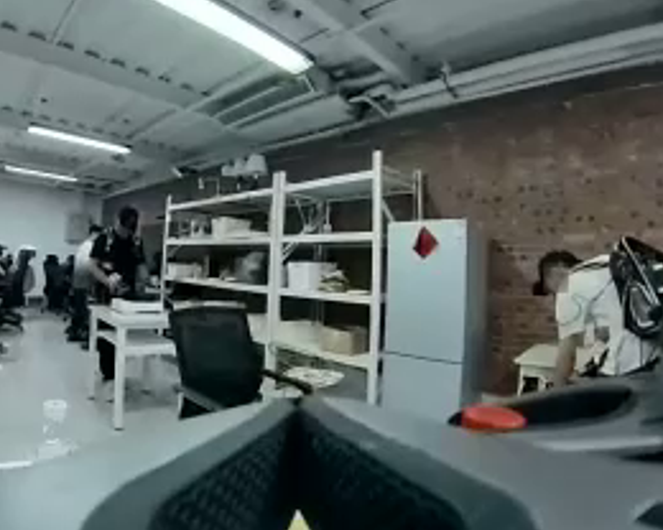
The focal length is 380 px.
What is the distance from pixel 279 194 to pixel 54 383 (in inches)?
104.90

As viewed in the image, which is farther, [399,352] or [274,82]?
[274,82]

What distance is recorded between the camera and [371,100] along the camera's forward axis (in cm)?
288.9

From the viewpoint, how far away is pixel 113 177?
5107mm

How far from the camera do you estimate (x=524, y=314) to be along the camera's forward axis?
2.597 meters

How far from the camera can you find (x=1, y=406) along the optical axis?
2240 millimetres

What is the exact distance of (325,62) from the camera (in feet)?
9.526

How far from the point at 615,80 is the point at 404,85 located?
1577 mm

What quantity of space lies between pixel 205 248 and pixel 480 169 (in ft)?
10.117

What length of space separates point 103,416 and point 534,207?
346.0cm

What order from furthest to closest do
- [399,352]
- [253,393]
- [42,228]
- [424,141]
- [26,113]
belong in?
[42,228] → [26,113] → [424,141] → [399,352] → [253,393]

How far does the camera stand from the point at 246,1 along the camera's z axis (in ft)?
6.910

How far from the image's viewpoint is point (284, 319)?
380.3 cm

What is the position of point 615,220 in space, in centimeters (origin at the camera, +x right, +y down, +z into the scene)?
(185.4, -23.9, 224.5)

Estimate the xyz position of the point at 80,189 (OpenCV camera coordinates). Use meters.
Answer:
(-3.985, -1.124, 5.266)

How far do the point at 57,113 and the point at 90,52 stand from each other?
172.1 cm

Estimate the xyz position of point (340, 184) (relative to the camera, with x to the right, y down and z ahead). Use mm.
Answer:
(73, -598, 2835)

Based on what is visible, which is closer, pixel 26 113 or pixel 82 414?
pixel 82 414

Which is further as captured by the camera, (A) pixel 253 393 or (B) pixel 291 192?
(B) pixel 291 192

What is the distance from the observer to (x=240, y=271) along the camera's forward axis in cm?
349.6

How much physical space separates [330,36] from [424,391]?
2.423m

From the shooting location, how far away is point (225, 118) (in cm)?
349.3

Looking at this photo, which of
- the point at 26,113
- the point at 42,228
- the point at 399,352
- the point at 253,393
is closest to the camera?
the point at 253,393
